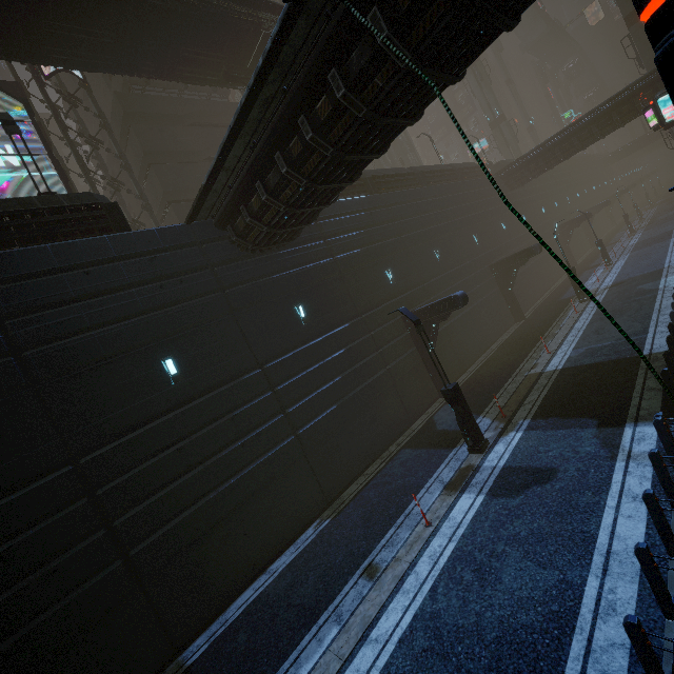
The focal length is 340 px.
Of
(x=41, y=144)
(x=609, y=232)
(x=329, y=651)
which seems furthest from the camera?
(x=609, y=232)

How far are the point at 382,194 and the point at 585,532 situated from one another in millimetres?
18432

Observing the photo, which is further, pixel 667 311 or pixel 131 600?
pixel 667 311

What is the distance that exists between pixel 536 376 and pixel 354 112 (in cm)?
1331

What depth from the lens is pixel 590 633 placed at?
5.34m

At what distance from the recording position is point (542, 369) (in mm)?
15672

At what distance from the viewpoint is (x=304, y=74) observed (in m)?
7.75

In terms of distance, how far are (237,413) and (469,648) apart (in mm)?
8606

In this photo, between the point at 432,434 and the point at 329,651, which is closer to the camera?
the point at 329,651

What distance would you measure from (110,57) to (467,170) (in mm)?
25904

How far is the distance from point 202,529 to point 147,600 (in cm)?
208

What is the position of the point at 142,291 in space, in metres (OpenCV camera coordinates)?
(-6.27, -1.48, 10.88)

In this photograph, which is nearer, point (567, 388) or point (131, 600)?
point (131, 600)

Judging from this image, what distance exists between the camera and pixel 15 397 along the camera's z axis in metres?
8.63

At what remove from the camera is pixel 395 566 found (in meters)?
8.52

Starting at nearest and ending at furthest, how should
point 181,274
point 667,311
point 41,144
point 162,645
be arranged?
point 162,645
point 181,274
point 667,311
point 41,144

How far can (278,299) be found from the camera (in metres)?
14.1

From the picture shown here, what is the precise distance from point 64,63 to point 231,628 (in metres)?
24.5

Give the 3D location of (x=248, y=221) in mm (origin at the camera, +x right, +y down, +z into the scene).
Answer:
(-3066, -3973, 11609)

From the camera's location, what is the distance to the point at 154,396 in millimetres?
10484

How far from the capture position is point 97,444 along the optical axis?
9.36 meters

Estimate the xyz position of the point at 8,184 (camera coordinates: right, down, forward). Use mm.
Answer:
(-17583, -8156, 18062)

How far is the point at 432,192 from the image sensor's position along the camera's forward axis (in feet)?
77.8
